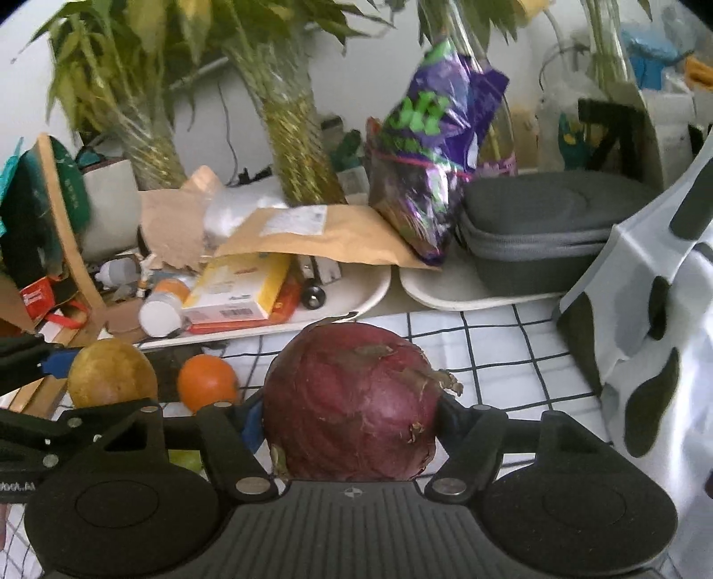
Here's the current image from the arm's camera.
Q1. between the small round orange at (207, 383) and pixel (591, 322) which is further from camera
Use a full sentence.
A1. Of the small round orange at (207, 383) and pixel (591, 322), the camera is farther from the small round orange at (207, 383).

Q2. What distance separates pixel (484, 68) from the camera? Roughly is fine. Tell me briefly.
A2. Pixel (484, 68) appears at a camera distance of 9 inches.

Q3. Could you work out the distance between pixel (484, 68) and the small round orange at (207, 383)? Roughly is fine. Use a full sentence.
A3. distance from pixel (484, 68) to the small round orange at (207, 383) is roughly 14 inches

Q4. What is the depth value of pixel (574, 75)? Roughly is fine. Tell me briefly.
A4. Pixel (574, 75) is at a depth of 12 inches.

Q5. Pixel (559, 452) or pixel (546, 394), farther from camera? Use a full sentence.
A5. Between pixel (559, 452) and pixel (546, 394), the object deeper in the scene is pixel (546, 394).

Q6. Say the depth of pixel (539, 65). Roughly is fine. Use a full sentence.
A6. From the viewpoint of this photo, pixel (539, 65) is 24 inches away.

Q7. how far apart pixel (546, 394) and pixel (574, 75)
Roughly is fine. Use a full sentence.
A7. A string stretched from pixel (546, 394) to pixel (574, 75) would measure 18 inches.

